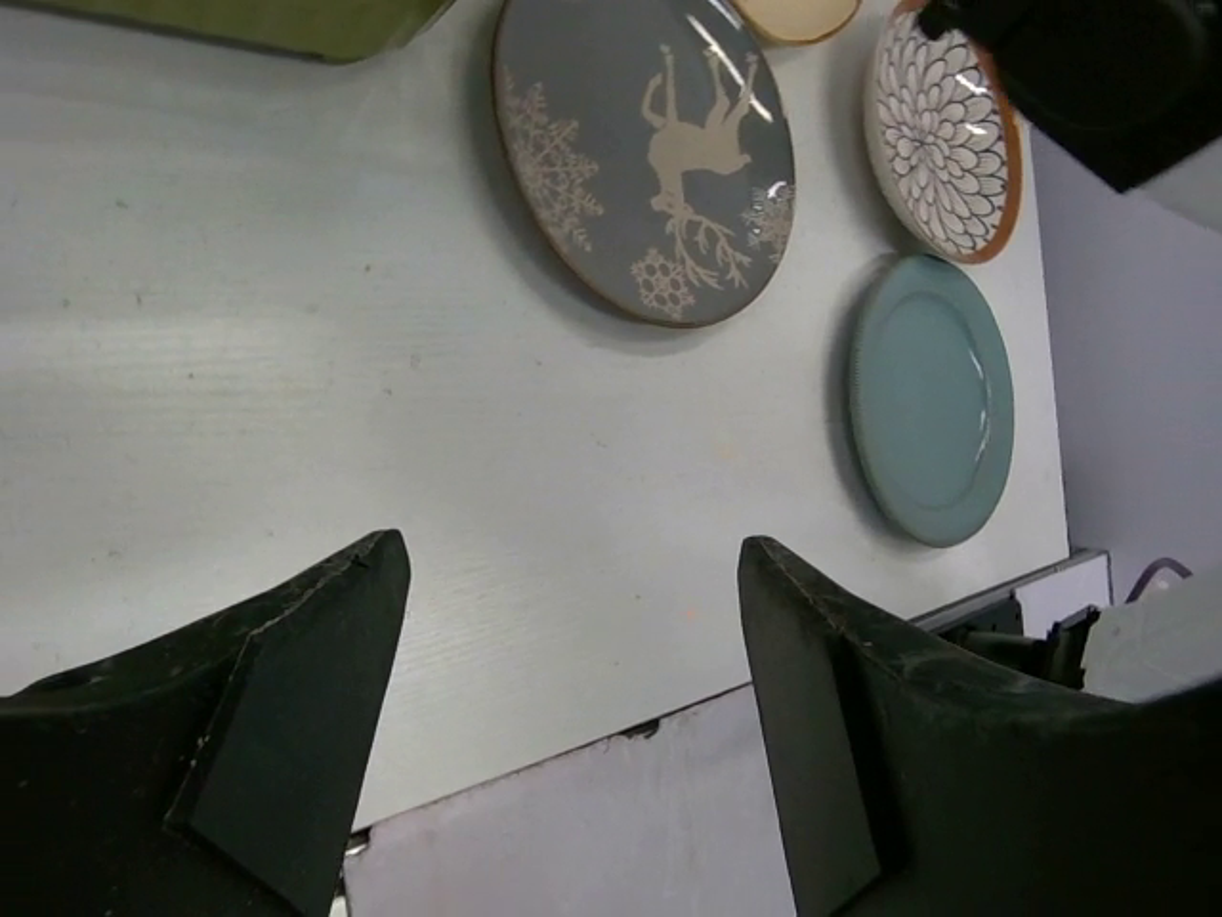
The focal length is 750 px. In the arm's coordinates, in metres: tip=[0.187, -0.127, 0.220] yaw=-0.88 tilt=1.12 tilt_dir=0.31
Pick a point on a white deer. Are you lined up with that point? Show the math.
White deer: at (709, 148)
Spot straight below the gripper: (293, 544)
Error right in the image ≈ 0.223 m
Error up in the image ≈ 0.236 m
Image right, in the arm's axes = (cos(yaw), sin(yaw)) = (cos(-0.88), sin(-0.88)) = (0.637, -0.771)
Image up, in the arm's axes = (-sin(yaw), cos(yaw)) = (0.771, 0.637)
Move = error right × image right + error up × image up = 0.223 × (0.637, -0.771) + 0.236 × (0.771, 0.637) = (0.324, -0.022) m
Goal = tip + move = (0.187, -0.127) + (0.324, -0.022) = (0.511, -0.149) m
Distance to move = √(0.324² + (-0.022)²) = 0.325 m
Lined up (within 0.02 m)? 0.325 ≥ 0.02, so no
